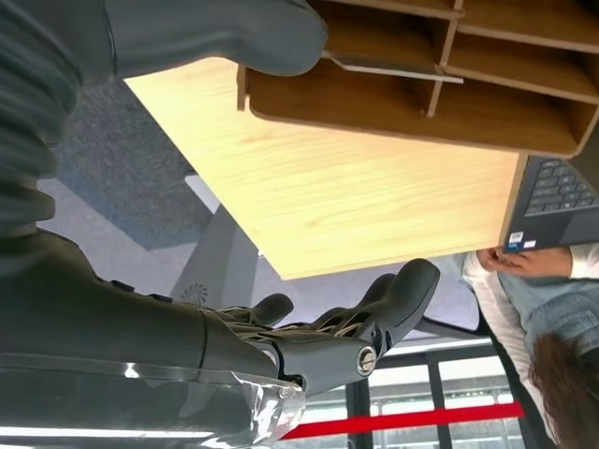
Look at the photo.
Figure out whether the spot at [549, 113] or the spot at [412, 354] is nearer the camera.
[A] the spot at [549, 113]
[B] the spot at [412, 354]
[A]
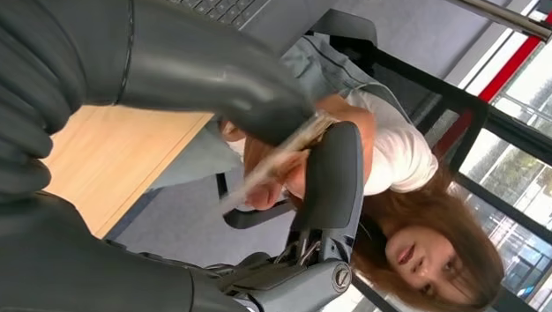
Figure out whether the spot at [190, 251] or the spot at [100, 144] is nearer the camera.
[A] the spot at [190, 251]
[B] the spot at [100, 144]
[B]
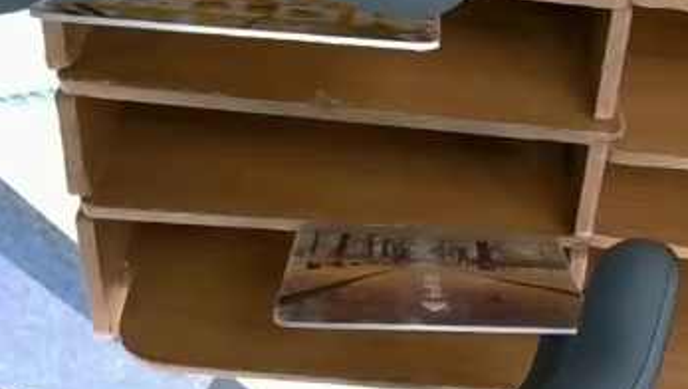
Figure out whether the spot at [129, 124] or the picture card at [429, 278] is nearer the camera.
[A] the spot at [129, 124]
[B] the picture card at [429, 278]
[B]
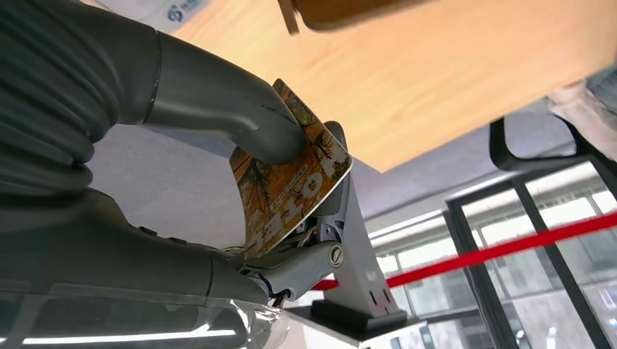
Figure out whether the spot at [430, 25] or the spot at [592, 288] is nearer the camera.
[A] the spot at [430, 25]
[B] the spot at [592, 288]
[A]
